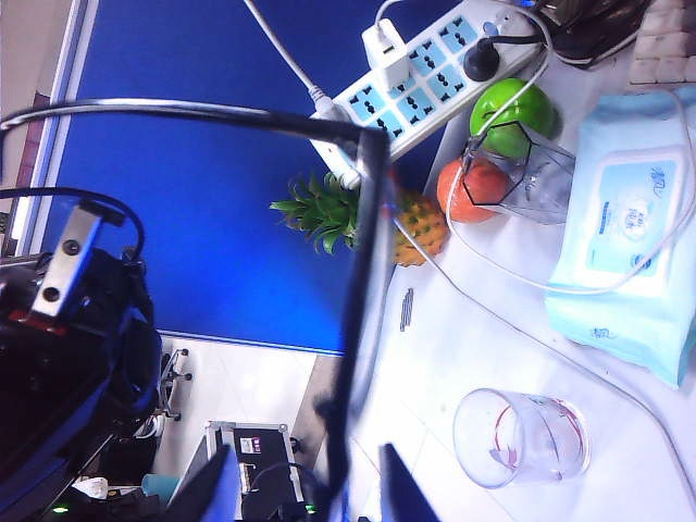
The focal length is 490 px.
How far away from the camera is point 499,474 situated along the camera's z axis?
43.7 centimetres

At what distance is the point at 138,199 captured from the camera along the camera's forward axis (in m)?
0.559

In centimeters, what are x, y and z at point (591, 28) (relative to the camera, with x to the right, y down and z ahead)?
(22.8, -22.2, 47.9)

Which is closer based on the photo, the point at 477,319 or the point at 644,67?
the point at 644,67

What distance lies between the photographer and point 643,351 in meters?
0.373

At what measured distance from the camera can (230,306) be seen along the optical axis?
64.3cm

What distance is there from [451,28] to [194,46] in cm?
29.0

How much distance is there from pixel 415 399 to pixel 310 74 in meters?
0.428

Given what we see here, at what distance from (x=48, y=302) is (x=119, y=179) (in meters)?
0.388

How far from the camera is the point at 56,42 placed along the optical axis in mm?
4604

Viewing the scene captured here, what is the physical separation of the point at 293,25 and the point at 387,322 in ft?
1.357

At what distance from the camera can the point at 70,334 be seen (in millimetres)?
201

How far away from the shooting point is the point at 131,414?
32.0 cm

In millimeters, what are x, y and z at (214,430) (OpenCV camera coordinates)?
(-667, 817, 2375)

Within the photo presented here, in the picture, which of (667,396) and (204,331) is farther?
(204,331)

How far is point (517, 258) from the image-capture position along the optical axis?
0.541 meters

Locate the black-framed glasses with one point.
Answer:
(359, 273)

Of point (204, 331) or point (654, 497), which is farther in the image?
point (204, 331)
